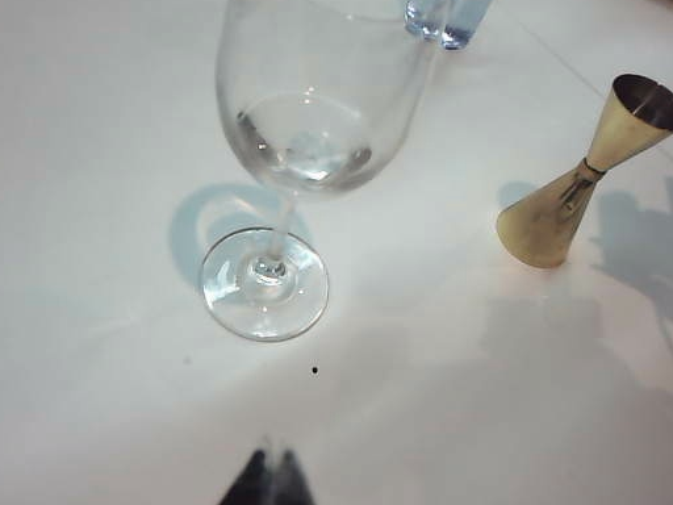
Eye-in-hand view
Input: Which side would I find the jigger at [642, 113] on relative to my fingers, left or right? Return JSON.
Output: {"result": "right"}
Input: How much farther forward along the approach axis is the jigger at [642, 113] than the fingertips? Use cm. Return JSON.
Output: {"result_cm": 25.0}
